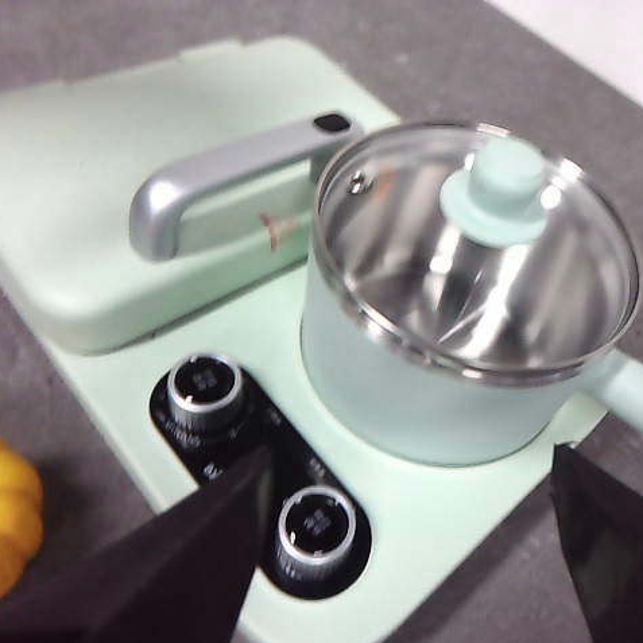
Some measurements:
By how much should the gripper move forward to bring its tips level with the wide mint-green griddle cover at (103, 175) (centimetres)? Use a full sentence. The wide mint-green griddle cover at (103, 175) lies ahead of the gripper tips, along the gripper axis, by 23.2 cm.
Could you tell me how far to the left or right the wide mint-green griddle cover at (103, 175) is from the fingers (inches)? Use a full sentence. The horizontal offset in the image from the tool tip to the wide mint-green griddle cover at (103, 175) is 6.6 in to the left.
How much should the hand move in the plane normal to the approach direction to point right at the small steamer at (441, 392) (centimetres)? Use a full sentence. To line the gripper up with the small steamer at (441, 392) in its own frame, it should move 1.2 cm to the right and 4.7 cm down.
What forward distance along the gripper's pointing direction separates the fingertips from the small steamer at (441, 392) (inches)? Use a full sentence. Projected onto the approach axis, the distance from the fingertips to the small steamer at (441, 392) comes to 4.7 in.
